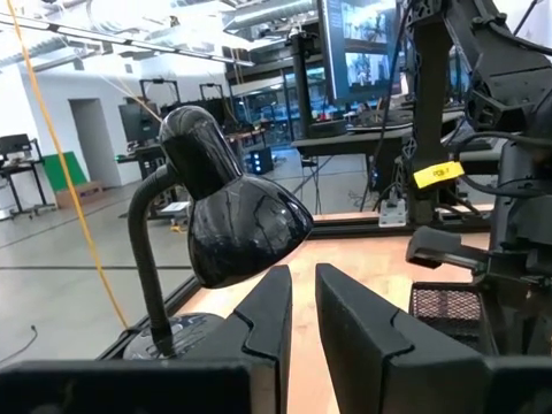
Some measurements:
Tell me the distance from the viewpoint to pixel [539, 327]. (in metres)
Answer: It's roughly 0.306 m from the lens.
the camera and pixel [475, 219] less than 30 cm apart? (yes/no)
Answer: No
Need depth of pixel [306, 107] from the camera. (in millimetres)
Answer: Roughly 1412 mm.
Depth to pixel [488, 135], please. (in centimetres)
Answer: Around 34.3 cm.
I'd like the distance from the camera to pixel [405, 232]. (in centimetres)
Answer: Its depth is about 70.7 cm.
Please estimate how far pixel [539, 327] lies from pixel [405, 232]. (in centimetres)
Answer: That's roughly 40.5 cm.
